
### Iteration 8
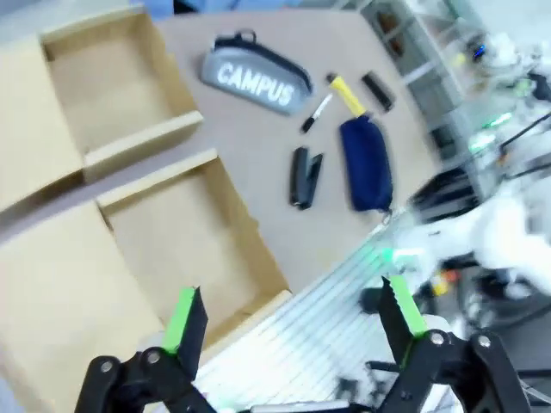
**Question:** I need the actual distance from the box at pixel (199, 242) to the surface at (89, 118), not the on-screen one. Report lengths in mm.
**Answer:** 265 millimeters

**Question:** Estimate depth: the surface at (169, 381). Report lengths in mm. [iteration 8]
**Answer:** 82 millimeters


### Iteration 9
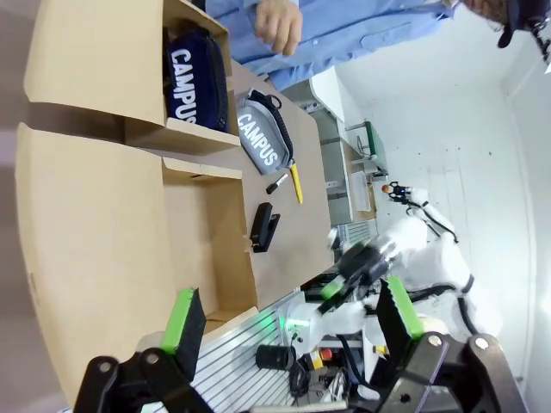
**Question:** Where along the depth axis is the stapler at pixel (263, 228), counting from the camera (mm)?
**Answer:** 686 millimeters


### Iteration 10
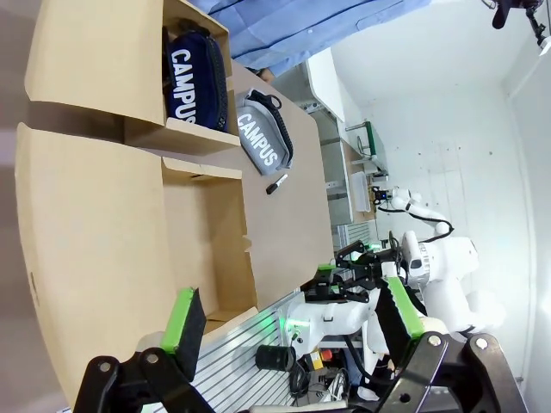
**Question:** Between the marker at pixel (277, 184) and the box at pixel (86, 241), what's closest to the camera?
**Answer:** the box

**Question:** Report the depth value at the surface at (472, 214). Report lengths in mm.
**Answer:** 3397 millimeters

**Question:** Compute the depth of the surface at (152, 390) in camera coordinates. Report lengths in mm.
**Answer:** 80 millimeters


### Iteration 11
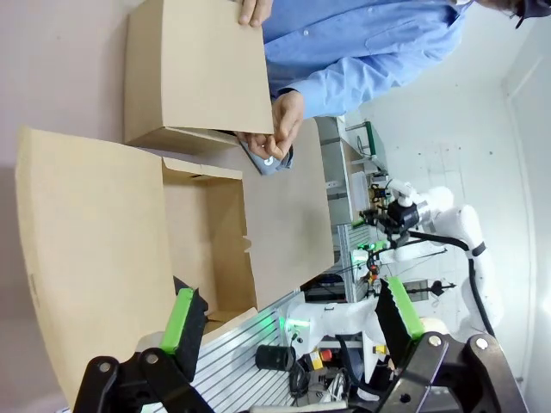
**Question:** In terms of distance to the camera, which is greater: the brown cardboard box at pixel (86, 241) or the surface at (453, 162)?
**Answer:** the surface at (453, 162)

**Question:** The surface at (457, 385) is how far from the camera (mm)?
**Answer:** 87 millimeters

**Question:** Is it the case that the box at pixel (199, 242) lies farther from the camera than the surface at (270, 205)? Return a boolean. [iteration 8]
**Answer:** false


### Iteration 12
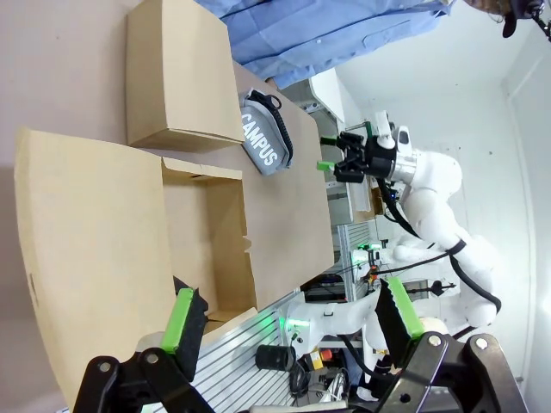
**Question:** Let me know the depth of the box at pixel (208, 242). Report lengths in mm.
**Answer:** 549 millimeters

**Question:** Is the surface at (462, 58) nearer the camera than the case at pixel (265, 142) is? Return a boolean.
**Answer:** false

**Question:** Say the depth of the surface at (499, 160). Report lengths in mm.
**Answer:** 3215 millimeters

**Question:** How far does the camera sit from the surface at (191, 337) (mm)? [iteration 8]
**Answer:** 115 millimeters

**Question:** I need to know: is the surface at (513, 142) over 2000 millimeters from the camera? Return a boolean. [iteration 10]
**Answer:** true

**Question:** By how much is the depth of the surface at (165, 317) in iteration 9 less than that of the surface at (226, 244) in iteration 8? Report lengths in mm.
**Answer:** 193 millimeters

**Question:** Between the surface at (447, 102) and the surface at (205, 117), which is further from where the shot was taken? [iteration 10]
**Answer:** the surface at (447, 102)

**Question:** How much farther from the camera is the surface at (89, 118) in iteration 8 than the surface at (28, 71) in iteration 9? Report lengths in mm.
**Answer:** 215 millimeters

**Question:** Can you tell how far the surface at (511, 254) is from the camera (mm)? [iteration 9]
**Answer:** 3151 millimeters

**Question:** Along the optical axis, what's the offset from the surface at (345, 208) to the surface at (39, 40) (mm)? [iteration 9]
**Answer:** -2183 millimeters

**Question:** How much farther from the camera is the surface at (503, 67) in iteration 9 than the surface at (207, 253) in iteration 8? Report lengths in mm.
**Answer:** 2252 millimeters

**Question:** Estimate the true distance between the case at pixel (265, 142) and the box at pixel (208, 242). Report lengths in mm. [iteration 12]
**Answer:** 292 millimeters

